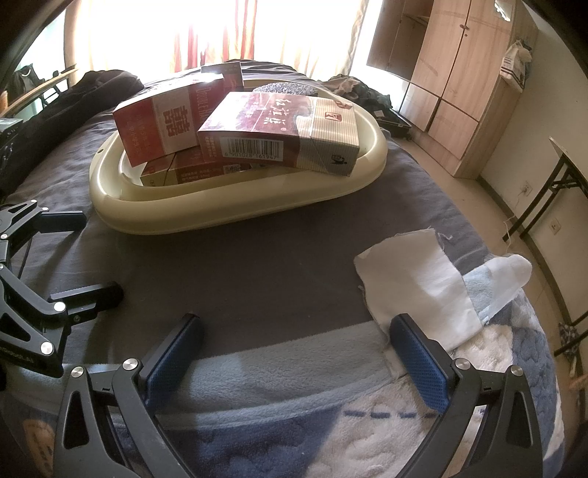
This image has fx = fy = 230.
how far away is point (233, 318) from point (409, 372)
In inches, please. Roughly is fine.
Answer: 4 in
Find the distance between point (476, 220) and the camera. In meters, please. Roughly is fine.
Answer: 1.05 m
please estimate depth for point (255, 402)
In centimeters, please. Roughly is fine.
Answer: 8 cm
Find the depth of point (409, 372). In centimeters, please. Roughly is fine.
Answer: 8 cm
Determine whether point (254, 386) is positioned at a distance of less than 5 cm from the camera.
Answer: Nope
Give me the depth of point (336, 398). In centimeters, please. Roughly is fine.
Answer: 8 cm
